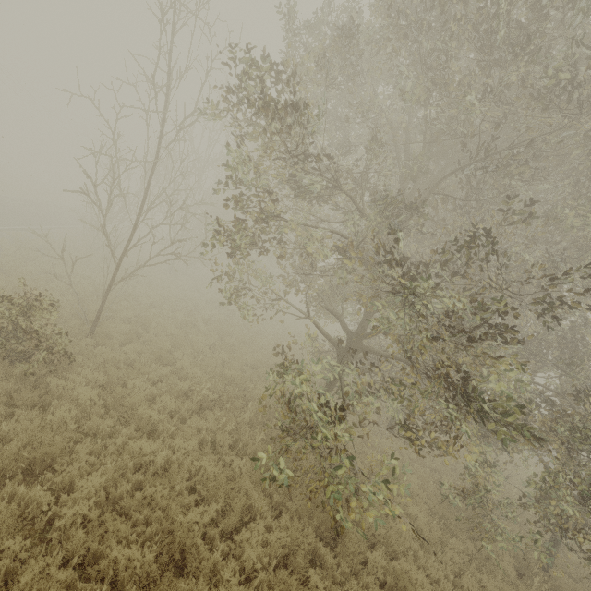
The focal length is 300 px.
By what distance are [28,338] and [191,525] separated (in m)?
5.72

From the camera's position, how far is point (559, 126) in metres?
7.20

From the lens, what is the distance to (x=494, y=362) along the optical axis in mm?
5492

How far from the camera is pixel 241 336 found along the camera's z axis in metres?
16.1

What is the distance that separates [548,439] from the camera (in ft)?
22.5

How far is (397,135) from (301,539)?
1069 centimetres

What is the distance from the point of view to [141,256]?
2494 centimetres

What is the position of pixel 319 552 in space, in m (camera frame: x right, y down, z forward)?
(0.50, 5.43, 6.23)

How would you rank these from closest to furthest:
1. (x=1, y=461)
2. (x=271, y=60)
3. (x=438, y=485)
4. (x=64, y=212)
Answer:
(x=1, y=461) < (x=271, y=60) < (x=438, y=485) < (x=64, y=212)

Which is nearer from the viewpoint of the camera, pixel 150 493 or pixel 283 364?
pixel 150 493

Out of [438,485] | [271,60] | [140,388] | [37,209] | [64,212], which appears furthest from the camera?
[64,212]

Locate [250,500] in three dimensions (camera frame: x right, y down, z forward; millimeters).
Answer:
(-1017, 4666, 6711)

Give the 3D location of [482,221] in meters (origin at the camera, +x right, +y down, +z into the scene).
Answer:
(5.27, -2.10, 8.33)

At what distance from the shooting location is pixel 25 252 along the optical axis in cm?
1473

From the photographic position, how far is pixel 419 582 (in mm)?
6090

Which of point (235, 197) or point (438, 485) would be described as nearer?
point (235, 197)

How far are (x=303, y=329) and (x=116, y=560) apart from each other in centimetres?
2054

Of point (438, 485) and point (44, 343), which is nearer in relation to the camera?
point (44, 343)

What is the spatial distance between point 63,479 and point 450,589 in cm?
826

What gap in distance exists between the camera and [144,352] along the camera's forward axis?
10.8 meters

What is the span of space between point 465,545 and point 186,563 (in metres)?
7.31

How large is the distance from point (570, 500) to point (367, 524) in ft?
13.5

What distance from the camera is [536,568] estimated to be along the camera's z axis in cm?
786
